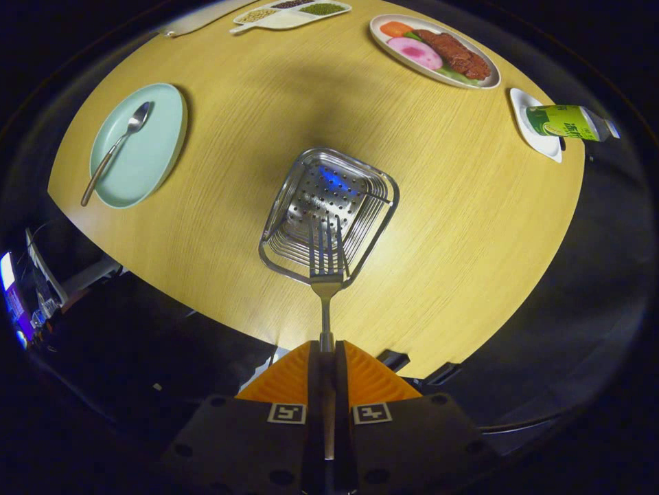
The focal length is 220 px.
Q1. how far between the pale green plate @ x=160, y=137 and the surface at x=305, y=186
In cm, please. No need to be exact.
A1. 22 cm

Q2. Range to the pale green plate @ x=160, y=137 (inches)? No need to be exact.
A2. 8 in

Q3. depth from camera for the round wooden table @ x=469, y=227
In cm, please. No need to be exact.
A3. 25 cm

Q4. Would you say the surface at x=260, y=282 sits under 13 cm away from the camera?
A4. No

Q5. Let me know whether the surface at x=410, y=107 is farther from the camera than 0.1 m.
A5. Yes

